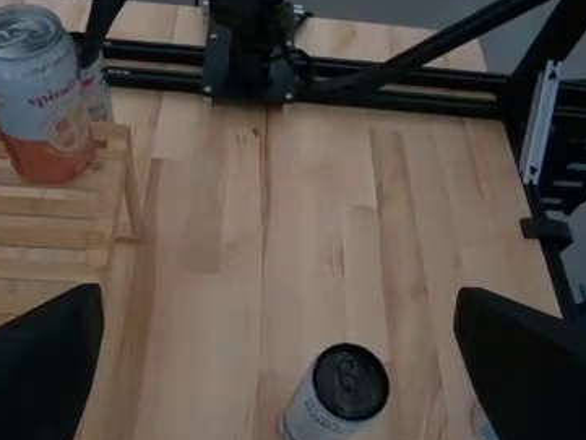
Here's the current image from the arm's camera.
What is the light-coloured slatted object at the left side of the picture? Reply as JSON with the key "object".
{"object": "wooden rack"}
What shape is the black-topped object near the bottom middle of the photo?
It is a cylinder.
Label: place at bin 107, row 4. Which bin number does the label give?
The label gives bin 107.
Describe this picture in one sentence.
A wooden tabletop is seen from above between two dark gripper fingers, with drink cans, a slatted wooden rack and a black metal frame around it.
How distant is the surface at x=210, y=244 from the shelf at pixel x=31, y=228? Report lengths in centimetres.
About 23.6 centimetres apart.
